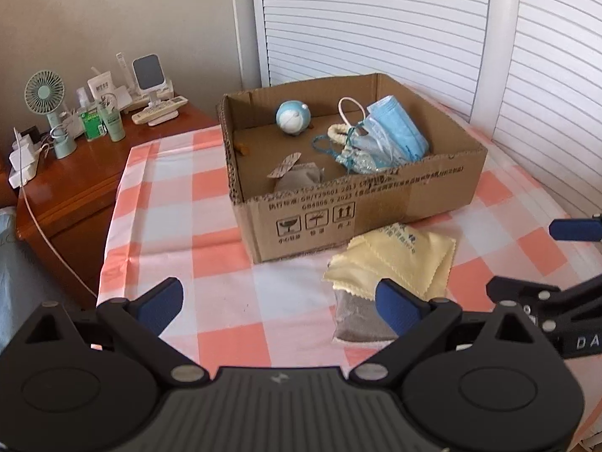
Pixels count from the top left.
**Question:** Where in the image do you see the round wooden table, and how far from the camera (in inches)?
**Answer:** no round wooden table visible

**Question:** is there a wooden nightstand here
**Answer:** yes

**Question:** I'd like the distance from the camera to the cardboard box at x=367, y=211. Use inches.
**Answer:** 10.4

